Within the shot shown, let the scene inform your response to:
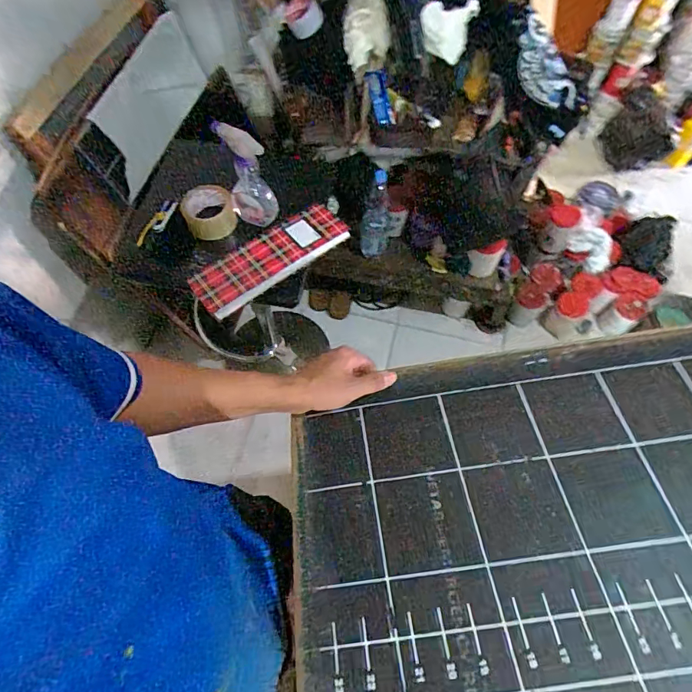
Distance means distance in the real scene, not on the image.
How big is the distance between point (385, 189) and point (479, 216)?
34.3cm

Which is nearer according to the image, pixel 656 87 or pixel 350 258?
pixel 350 258

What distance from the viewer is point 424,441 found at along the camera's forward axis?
1.743 feet

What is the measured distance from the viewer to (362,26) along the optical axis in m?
1.019

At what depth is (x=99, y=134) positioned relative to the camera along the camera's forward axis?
1077mm

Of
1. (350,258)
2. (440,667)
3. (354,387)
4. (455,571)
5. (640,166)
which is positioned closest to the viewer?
(440,667)

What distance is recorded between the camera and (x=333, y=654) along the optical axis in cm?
40.6

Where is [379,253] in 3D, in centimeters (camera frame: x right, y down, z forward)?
(11.5, -31.8, 154.3)

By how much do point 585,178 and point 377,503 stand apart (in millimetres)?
2057

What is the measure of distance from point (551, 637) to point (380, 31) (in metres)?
1.176

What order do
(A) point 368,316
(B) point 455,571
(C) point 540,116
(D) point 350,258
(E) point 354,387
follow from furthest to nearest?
(A) point 368,316 → (D) point 350,258 → (C) point 540,116 → (E) point 354,387 → (B) point 455,571

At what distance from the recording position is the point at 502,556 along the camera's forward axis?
0.450m

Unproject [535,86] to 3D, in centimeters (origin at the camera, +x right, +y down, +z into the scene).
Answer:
(43.8, -60.1, 103.8)

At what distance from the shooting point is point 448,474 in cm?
50.3

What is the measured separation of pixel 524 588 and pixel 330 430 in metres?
0.259

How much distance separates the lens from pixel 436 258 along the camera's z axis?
5.118 feet

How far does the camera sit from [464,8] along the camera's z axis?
3.269 ft

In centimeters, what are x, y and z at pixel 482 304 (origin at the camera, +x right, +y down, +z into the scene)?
(50.2, -15.1, 165.5)

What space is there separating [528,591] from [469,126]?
1.069m

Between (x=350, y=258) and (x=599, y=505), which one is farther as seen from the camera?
(x=350, y=258)

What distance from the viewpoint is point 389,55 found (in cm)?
110.2

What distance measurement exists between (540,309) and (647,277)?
1.375ft
